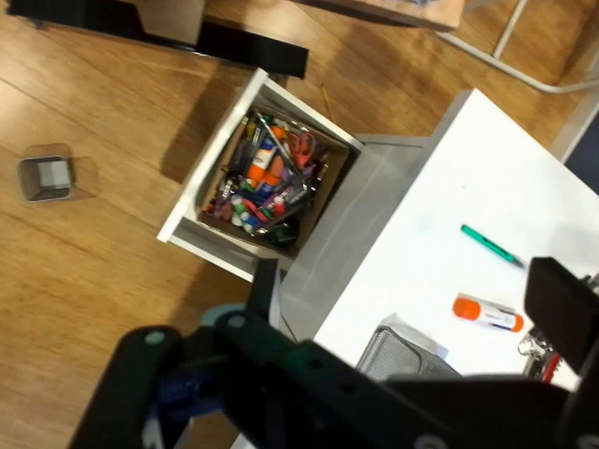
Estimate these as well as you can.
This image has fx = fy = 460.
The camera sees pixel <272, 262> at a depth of 0.154m.
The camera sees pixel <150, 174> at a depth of 1.219m.
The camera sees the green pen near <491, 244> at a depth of 0.594m.
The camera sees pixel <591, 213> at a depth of 0.630m.
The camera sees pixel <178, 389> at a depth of 0.110m.
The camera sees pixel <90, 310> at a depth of 1.257m.
